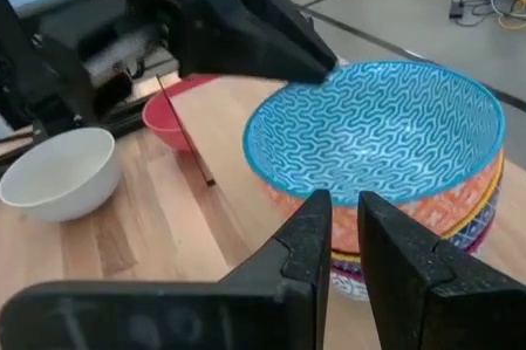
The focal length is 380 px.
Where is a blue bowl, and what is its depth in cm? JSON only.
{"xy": [391, 131], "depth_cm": 22.3}
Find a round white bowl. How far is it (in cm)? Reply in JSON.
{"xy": [59, 182], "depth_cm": 56.9}
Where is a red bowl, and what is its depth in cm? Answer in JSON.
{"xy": [159, 117], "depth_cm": 61.4}
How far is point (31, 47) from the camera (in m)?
0.530
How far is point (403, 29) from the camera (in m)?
2.837
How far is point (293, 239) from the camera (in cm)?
7.3
